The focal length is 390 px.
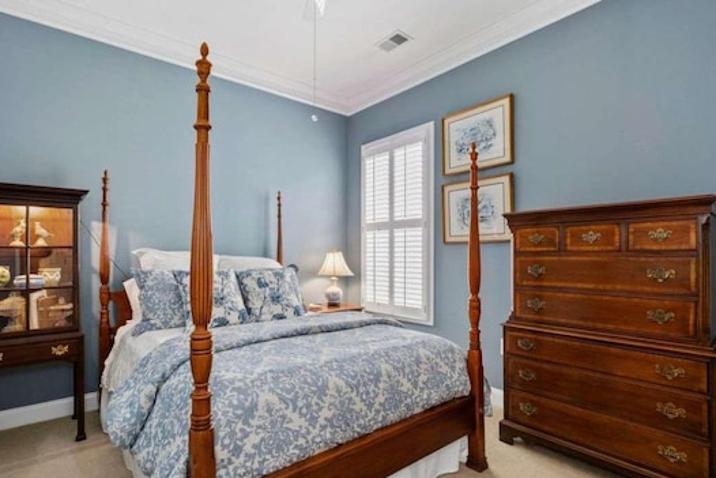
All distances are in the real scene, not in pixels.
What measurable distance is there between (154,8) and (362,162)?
240 cm

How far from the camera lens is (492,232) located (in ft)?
10.8

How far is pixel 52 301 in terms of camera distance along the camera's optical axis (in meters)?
2.51

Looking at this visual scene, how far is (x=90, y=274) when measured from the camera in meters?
2.92

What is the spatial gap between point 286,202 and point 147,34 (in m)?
1.87

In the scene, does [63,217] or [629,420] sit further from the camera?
[63,217]

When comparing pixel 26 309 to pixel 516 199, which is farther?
pixel 516 199

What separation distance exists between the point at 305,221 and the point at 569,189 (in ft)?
8.20

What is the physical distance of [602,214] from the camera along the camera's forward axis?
2274 mm

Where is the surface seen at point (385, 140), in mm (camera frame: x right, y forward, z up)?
(278, 4253, 1026)

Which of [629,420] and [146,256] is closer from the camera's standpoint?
[629,420]

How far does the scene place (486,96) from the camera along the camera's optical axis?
3.44 m

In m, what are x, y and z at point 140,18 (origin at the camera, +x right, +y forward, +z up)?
(-1.68, 3.01, 1.70)

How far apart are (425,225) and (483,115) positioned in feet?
3.51

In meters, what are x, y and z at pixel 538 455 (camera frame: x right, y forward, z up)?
(1.10, 2.45, -1.34)

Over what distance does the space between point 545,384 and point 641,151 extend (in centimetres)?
157

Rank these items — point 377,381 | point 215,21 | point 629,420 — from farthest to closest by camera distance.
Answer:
point 215,21, point 629,420, point 377,381

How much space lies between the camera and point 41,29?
110 inches

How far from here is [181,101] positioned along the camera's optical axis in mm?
3450

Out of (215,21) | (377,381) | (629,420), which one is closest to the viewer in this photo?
(377,381)

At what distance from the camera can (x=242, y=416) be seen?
1.34 m

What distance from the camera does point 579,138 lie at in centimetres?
291

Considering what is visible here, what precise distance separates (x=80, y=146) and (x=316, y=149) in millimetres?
2290
